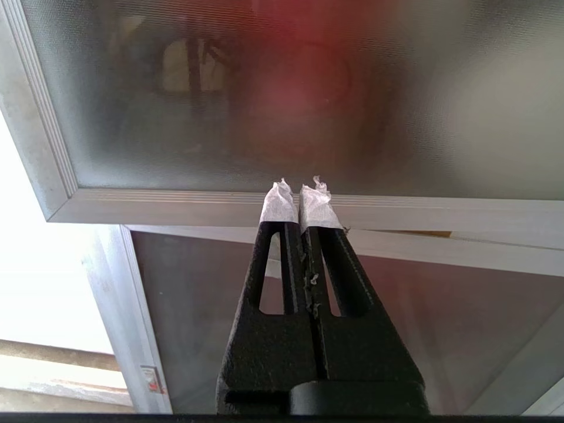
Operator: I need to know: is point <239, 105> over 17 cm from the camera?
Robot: yes
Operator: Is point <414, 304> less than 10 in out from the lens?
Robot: no
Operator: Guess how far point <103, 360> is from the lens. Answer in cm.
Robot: approx. 98.2 cm
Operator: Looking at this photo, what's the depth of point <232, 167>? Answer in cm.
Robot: approx. 34.1 cm
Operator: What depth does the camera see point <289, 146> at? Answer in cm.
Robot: approx. 32.2 cm
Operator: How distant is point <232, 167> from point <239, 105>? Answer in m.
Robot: approx. 0.061 m
